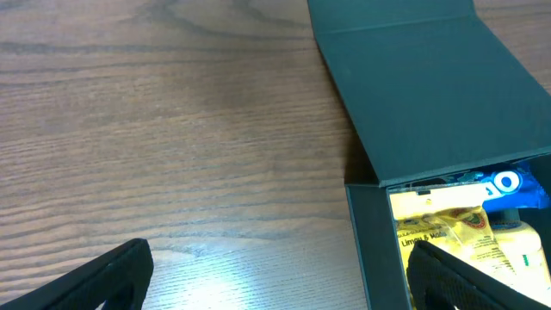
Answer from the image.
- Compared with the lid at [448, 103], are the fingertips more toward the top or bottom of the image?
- The fingertips are nearer the bottom of the image than the lid at [448, 103].
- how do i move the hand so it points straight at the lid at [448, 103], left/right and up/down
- Getting the TCP in line with the lid at [448, 103] takes 158 mm right and 2 mm up.
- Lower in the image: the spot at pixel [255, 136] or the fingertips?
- The fingertips are lower in the image.
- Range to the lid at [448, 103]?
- From the lens, the lid at [448, 103] is about 256 mm away.
